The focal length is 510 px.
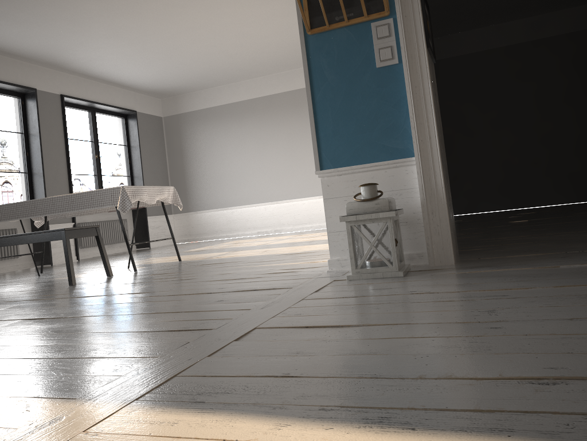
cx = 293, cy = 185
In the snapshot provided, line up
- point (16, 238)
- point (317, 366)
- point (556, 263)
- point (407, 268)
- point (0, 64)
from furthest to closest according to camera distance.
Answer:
point (0, 64) > point (16, 238) > point (407, 268) > point (556, 263) > point (317, 366)

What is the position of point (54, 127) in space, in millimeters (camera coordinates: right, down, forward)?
(-3671, -890, 7797)

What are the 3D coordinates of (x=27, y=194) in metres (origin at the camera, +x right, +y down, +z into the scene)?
(-3.91, 0.13, 7.46)

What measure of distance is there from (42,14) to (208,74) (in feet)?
11.5

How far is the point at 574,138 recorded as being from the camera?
783 cm

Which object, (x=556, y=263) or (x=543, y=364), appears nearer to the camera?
(x=543, y=364)

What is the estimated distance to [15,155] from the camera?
43.3m

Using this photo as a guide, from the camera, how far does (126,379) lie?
1.30 metres

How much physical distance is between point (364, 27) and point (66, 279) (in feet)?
11.4

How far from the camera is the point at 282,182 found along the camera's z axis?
9.55 m

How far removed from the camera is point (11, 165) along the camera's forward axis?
4279cm

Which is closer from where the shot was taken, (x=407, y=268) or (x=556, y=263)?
(x=556, y=263)

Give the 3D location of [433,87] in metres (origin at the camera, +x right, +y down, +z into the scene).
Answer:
(0.79, -0.55, 2.86)

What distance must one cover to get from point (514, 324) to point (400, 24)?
6.10 feet

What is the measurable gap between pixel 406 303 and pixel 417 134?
1.16 meters

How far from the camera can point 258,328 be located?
1724 mm

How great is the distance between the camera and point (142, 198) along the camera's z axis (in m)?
4.79

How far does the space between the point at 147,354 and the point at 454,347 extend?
2.95 feet

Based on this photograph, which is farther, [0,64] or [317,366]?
[0,64]

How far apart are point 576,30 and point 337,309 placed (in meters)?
7.82

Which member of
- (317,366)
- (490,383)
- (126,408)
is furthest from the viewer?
(317,366)

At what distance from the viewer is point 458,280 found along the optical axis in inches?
86.1

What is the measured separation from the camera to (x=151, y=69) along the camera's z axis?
846 cm
